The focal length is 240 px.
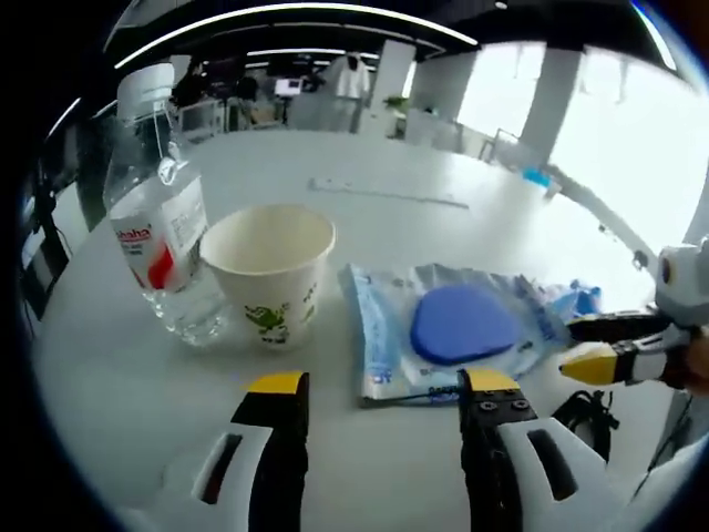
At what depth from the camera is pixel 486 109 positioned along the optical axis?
280.5 centimetres

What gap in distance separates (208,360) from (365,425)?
0.115 meters

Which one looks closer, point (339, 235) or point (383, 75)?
point (339, 235)

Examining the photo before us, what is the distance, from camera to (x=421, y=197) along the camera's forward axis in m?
0.396

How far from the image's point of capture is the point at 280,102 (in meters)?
2.286

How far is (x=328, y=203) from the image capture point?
1.041 ft

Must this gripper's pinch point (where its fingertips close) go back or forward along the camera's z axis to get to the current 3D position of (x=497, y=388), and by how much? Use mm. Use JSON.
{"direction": "back", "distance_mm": 44}

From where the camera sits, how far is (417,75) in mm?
4360

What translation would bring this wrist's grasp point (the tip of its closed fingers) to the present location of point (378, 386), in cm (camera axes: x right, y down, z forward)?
(0.4, 1.8, 0.5)

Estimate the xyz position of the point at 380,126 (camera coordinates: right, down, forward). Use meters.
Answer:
(0.048, -1.836, 2.582)

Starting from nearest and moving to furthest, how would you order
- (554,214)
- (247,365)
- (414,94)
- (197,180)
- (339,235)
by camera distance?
(197,180) → (247,365) → (339,235) → (554,214) → (414,94)

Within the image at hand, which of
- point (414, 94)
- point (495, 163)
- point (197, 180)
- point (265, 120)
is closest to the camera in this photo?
point (197, 180)

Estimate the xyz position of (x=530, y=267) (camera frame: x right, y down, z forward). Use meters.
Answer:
(0.229, -0.007, 0.299)

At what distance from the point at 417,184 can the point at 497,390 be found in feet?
1.421

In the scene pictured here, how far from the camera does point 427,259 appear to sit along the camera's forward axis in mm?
258

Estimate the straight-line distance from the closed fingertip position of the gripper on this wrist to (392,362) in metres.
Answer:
0.027

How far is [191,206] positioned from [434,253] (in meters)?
0.246

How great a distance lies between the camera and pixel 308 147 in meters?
0.548

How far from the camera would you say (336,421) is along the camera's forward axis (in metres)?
0.120

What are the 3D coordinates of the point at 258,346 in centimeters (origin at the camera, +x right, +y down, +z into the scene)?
(-8.3, 5.2, 14.6)

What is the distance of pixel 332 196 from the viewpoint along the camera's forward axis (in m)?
0.336

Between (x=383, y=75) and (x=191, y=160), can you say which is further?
(x=383, y=75)

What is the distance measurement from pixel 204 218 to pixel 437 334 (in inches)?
6.90

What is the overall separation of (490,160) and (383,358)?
1788mm

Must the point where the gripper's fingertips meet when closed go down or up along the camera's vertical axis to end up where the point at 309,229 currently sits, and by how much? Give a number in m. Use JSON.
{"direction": "up", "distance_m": 0.076}

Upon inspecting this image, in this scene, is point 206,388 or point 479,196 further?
point 479,196

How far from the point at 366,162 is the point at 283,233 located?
1.422 ft
